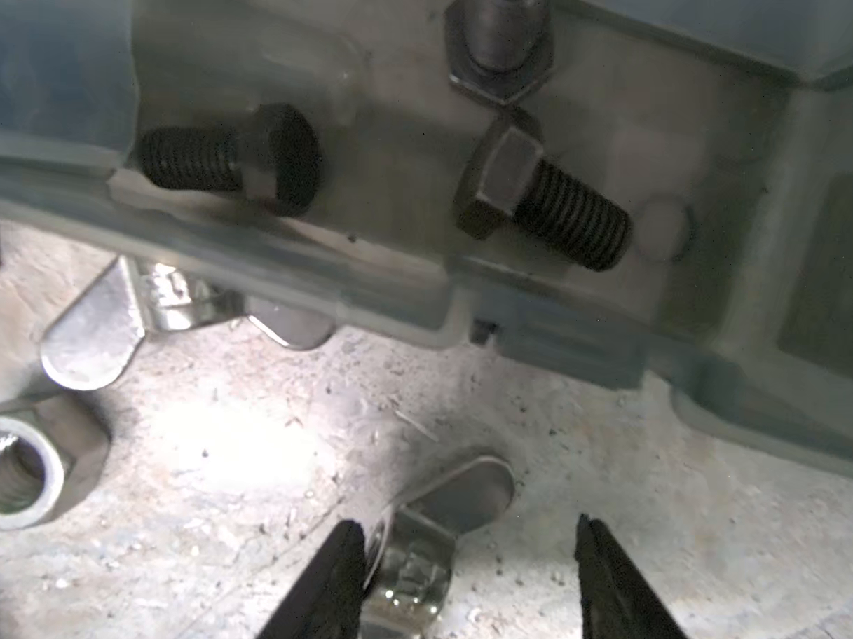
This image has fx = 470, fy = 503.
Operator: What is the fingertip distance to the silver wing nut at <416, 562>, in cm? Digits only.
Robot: 1.2
